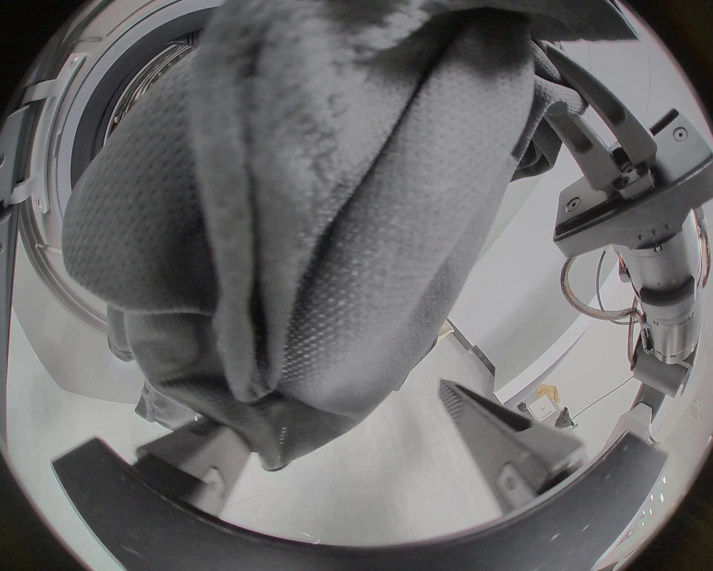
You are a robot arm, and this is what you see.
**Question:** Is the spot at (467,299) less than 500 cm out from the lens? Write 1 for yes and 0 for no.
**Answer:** 1

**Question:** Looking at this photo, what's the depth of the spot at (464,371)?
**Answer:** 146.3 cm

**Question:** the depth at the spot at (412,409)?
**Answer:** 73.6 cm

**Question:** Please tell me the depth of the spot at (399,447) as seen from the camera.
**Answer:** 53.6 cm

